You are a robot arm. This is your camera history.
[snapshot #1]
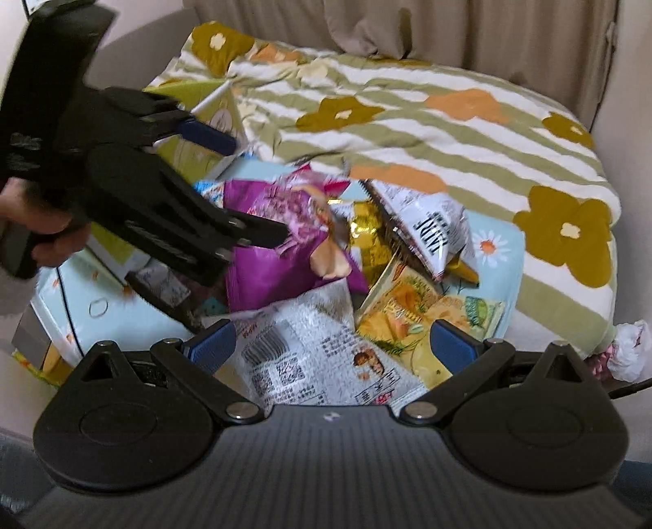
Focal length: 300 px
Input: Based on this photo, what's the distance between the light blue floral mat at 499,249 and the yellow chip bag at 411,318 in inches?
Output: 6.9
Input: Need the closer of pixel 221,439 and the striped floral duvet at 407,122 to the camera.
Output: pixel 221,439
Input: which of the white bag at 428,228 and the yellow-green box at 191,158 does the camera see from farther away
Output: yellow-green box
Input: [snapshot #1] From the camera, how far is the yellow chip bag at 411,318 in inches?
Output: 8.3
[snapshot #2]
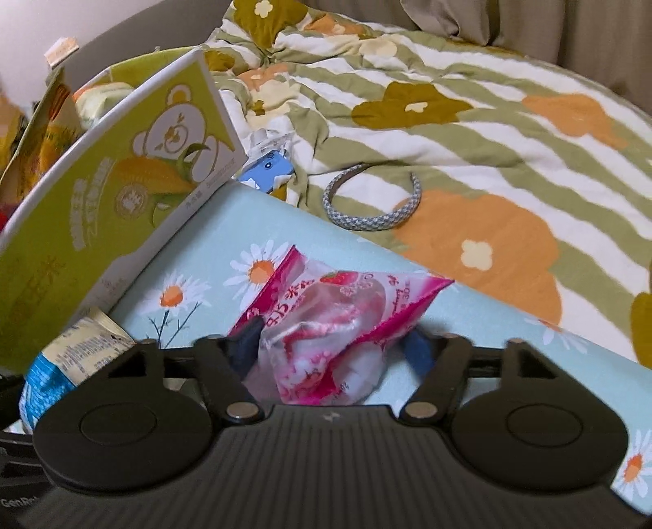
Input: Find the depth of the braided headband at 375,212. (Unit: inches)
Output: 17.5
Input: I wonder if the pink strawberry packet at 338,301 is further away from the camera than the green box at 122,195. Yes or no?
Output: no
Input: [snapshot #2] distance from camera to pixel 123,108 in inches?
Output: 5.6
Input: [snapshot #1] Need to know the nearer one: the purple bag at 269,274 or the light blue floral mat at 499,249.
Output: purple bag
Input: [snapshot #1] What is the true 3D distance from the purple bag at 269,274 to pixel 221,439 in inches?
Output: 7.4
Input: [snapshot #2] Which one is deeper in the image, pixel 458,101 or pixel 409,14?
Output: pixel 409,14
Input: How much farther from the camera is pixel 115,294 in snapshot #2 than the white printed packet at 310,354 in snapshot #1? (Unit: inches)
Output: 1.3
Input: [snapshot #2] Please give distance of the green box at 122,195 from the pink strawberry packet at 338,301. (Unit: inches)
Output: 6.6
